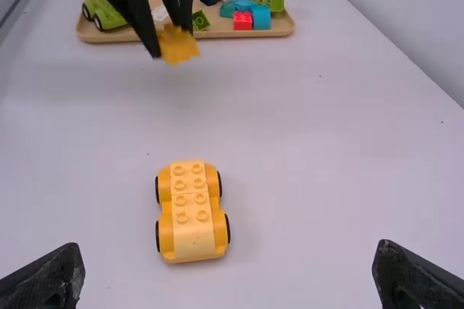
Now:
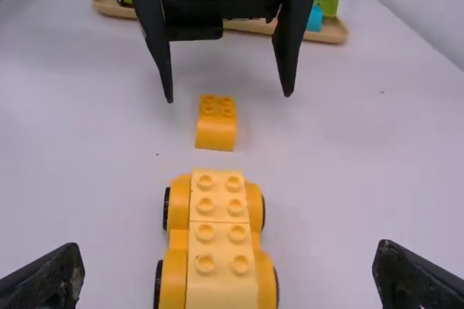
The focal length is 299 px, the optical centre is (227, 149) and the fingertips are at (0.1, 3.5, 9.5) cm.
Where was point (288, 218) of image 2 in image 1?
[241, 185]
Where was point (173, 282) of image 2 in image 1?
[166, 231]
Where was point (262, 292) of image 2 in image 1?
[216, 228]
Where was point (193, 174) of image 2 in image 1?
[170, 166]
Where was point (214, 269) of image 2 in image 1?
[186, 219]
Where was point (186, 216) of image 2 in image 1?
[169, 193]
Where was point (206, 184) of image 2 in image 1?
[179, 171]
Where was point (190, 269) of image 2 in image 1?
[173, 222]
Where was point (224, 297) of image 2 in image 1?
[194, 234]
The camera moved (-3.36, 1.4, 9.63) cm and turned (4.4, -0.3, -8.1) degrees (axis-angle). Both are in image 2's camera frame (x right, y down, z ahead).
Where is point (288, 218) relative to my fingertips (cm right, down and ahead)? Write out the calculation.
Same point in image 1: (241, 185)
Lens distortion: small
Without the rotation = (241, 185) rotated by (-4.4, 0.3, 8.1) degrees = (236, 210)
Disparity in x = 236 − 288 = -52 px
Pixels from centre = 236 − 227 = 9 px
Depth = (focal length × move right − pixels from centre × move ahead) / disparity = (299 × (-3.36) − 9 × 9.63) / (-52) = (-1004.64 − 86.67) / (-52) = -1091.31 / (-52) = 21.0 cm
Right of the camera = (x − centre x) × depth / focal length = (288 − 227) × 21.0 / 299 = 4.3 cm
Down from the camera = (y − centre y) × depth / focal length = (218 − 149) × 21.0 / 299 = 4.8 cm
From the fingertips = (right, down, depth) − fingertips = (4.3, 4.8, 21.0) − (0.1, 3.5, 9.5) = (4.2, 1.3, 11.5) cm
Between the fingers? no
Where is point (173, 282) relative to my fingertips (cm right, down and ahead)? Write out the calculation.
Same point in image 1: (166, 231)
Lens distortion: small
Without the rotation = (166, 231) rotated by (-4.4, 0.3, 8.1) degrees = (153, 246)
Disparity in y = 246 − 282 = -36 px
Pixels from centre = 246 − 149 = 97 px
Depth = (focal length × move down − pixels from centre × move ahead) / disparity = (299 × 1.4 − 97 × 9.63) / (-36) = (418.6 − 934.11) / (-36) = -515.51 / (-36) = 14.3 cm
Right of the camera = (x − centre x) × depth / focal length = (173 − 227) × 14.3 / 299 = -2.6 cm
Down from the camera = (y − centre y) × depth / focal length = (282 − 149) × 14.3 / 299 = 6.4 cm
From the fingertips = (right, down, depth) − fingertips = (-2.6, 6.4, 14.3) − (0.1, 3.5, 9.5) = (-2.7, 2.9, 4.8) cm
Between the fingers? no
